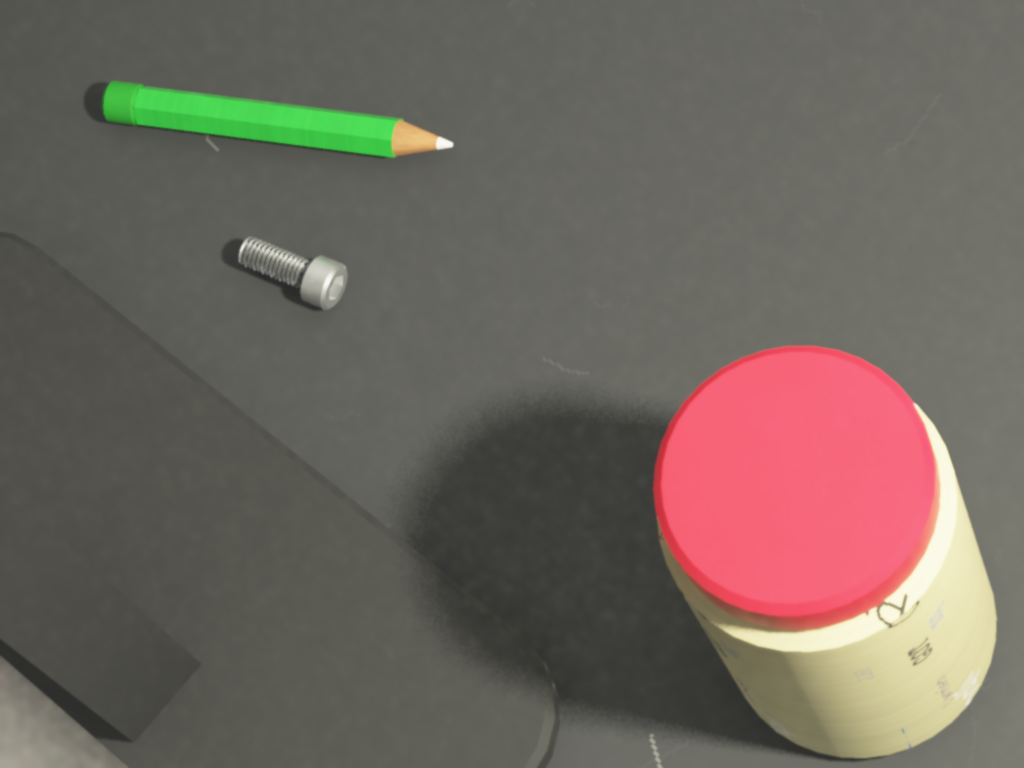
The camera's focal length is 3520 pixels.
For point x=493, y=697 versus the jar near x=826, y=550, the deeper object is point x=493, y=697.
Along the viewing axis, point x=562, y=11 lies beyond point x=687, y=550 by 0.183 m.
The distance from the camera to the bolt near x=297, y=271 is 0.887 m.
